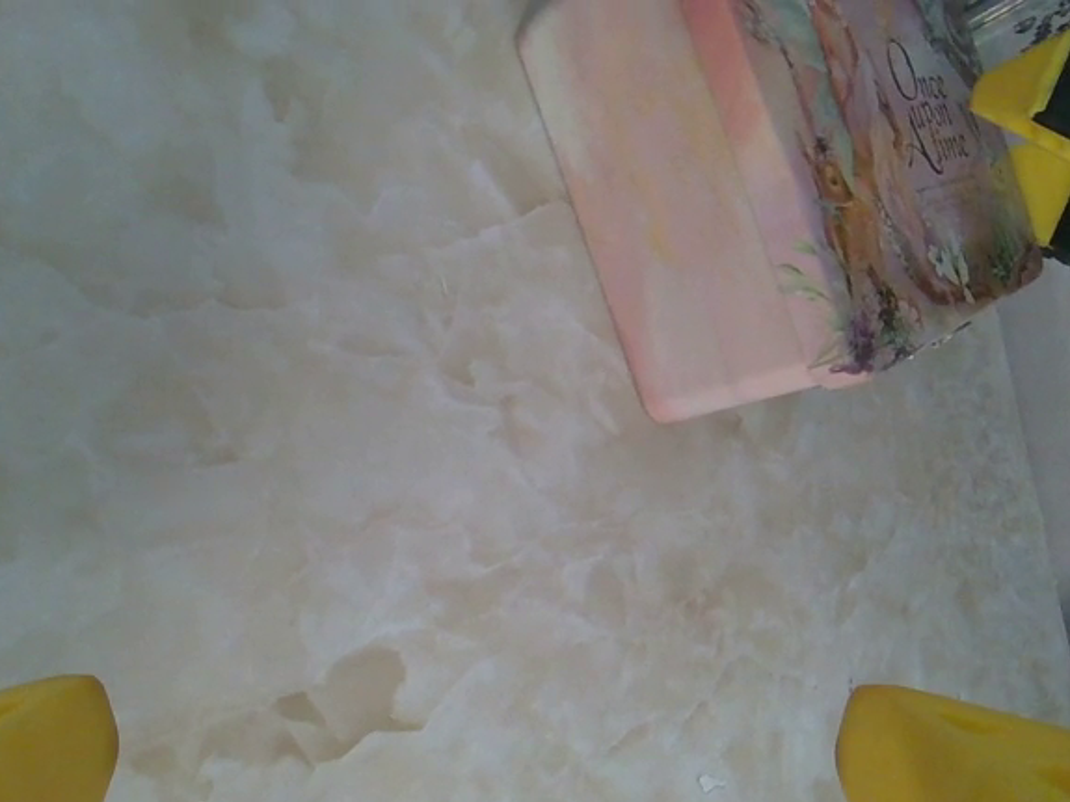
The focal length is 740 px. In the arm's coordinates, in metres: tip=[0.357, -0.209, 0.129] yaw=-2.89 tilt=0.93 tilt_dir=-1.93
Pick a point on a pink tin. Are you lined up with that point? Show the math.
Pink tin: pixel (799, 203)
Spot straight below the gripper: (193, 682)
Error right in the image ≈ 0.146 m
Error up in the image ≈ 0.146 m
Image right, in the arm's axes = (cos(yaw), sin(yaw)) = (cos(-2.89), sin(-2.89)) = (-0.969, -0.249)
Image up, in the arm's axes = (-sin(yaw), cos(yaw)) = (0.249, -0.969)
Move = error right · image right + error up · image up = 0.146 · (-0.969, -0.249) + 0.146 · (0.249, -0.969) = (-0.105, -0.178) m
Target = tip + move = (0.357, -0.209) + (-0.105, -0.178) = (0.252, -0.387) m
Distance to move = √((-0.105)² + (-0.178)²) = 0.207 m
Lined up (within 0.02 m)? 0.207 ≥ 0.02, so no
